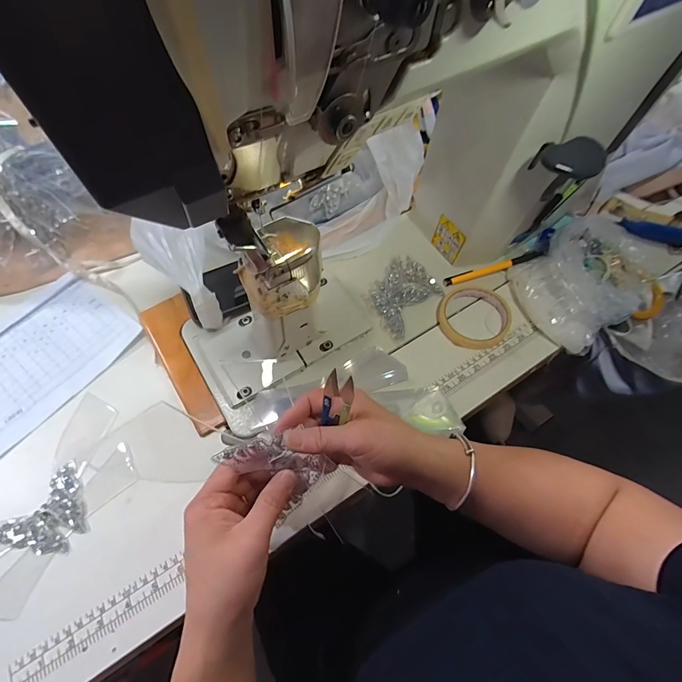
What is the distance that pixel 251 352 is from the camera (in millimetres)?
459

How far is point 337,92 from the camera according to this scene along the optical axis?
18.4 centimetres

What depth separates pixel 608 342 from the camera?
49.7cm

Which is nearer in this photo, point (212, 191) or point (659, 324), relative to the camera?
point (212, 191)

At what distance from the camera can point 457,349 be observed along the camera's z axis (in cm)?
47.2

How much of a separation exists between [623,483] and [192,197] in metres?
0.407

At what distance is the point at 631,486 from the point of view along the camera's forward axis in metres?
0.325

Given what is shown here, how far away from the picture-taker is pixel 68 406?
455 millimetres

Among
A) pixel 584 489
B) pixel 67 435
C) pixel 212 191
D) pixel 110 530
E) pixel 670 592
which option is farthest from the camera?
pixel 67 435

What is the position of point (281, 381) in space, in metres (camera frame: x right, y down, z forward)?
(-0.072, 0.049, 0.451)

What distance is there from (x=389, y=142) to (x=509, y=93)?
0.146 meters

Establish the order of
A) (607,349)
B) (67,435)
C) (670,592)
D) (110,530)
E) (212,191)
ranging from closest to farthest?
(212,191), (670,592), (110,530), (67,435), (607,349)

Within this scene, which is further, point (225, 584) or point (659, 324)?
point (659, 324)

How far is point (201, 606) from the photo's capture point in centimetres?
24.4

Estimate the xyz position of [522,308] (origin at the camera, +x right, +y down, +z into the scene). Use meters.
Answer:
(0.240, -0.043, 0.493)

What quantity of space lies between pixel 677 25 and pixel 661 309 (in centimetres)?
32.3

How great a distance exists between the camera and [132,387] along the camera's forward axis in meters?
0.466

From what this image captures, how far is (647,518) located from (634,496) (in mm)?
31

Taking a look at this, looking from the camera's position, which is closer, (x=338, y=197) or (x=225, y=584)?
(x=225, y=584)

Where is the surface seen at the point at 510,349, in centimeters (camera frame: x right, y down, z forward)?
(21.5, 1.1, 47.3)

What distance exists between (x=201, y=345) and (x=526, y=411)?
0.915 metres

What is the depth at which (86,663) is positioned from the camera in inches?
12.68

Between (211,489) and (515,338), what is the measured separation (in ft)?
1.304
